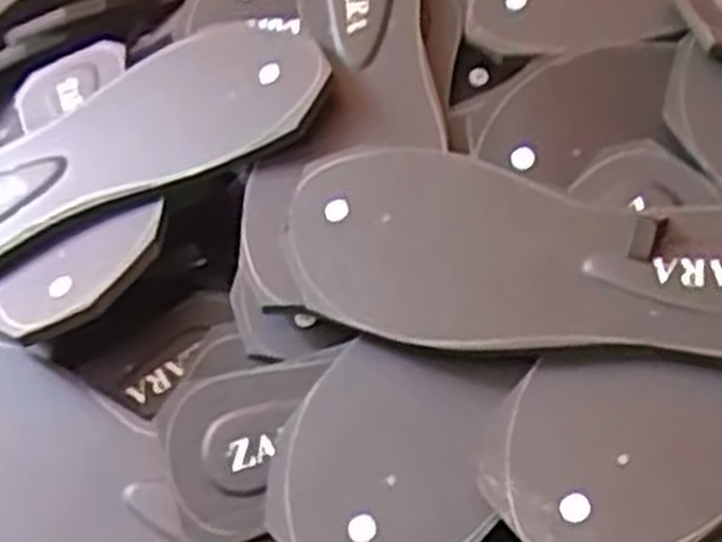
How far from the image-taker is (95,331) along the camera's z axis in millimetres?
548

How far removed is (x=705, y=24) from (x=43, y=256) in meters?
0.357

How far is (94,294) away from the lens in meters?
0.510

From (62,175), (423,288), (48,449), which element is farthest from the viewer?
(62,175)

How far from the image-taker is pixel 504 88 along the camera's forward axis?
0.527 meters

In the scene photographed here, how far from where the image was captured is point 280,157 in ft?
1.717

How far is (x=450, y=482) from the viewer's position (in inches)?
16.72

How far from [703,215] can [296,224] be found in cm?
18.7

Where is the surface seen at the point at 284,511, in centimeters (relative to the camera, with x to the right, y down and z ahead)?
(-3.3, 10.3, 43.8)

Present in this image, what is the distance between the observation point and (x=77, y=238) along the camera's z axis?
1.768 ft

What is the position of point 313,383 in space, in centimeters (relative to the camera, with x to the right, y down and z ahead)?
(-2.2, 5.2, 47.0)

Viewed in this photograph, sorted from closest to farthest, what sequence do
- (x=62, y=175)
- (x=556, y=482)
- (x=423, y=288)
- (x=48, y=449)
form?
(x=556, y=482)
(x=423, y=288)
(x=48, y=449)
(x=62, y=175)

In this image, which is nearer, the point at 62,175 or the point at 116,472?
the point at 116,472

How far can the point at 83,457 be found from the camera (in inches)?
19.79

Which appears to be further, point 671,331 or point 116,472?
point 116,472

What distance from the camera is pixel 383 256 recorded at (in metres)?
0.470

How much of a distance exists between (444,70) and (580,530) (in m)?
0.267

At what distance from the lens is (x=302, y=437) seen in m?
0.452

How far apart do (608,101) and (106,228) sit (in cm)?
26.4

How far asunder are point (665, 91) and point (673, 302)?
126 millimetres

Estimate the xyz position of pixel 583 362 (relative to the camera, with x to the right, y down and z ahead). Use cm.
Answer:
(9.4, 3.9, 43.0)

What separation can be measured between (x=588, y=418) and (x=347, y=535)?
4.42 inches
